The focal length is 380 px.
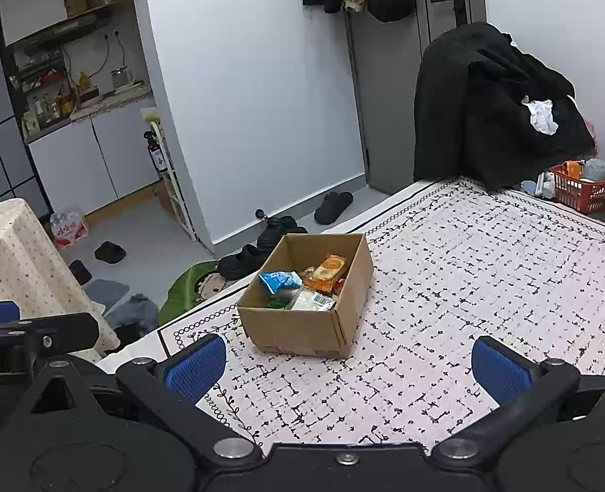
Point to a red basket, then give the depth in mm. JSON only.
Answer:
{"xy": [588, 187], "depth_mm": 629}

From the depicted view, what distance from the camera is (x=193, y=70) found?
1.336 metres

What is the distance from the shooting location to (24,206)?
2.436ft

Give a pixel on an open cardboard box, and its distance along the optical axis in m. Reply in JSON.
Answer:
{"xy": [303, 326], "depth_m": 0.499}

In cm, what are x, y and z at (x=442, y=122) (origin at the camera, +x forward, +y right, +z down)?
(79.6, 31.2, -28.1)

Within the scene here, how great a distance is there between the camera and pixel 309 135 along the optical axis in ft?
5.661

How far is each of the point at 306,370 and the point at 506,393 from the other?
0.448 meters

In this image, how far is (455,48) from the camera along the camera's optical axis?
75.0 cm

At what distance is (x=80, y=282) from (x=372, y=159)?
5.309 feet

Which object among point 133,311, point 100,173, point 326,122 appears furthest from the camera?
point 100,173

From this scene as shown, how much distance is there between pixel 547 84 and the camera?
2.554 feet

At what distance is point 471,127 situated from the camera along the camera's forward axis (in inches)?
30.08

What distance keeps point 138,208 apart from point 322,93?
144.5 cm

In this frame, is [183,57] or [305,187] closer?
[183,57]

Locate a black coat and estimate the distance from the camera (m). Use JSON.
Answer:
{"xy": [486, 107], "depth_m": 0.754}

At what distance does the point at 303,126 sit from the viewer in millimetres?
1692

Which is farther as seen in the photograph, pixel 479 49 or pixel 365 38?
pixel 365 38

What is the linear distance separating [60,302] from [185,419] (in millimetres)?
974

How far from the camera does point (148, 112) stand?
63.74 inches

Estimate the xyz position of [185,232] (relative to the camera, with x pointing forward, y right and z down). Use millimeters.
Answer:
(1947, -613, -72)

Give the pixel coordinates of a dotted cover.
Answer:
(13, 256)
